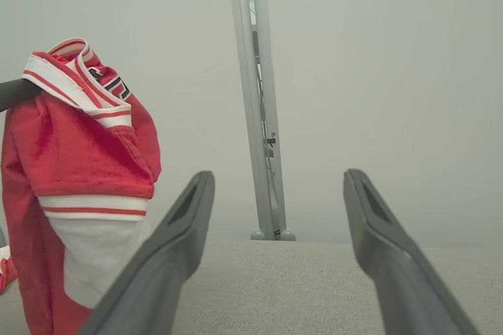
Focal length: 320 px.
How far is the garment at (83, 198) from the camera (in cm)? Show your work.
Physical span ≈ 11.7 cm
Opposite edges: (2, 203), (153, 194)
Span in pixels = √((153 - 2)² + (203 - 194)²) = 151 px
Depth = focal length × physical span / span in pixels = 320 × 11.7 / 151 = 24.8 cm
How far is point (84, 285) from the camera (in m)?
0.247
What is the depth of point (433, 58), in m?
0.652
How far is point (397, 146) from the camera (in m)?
0.714
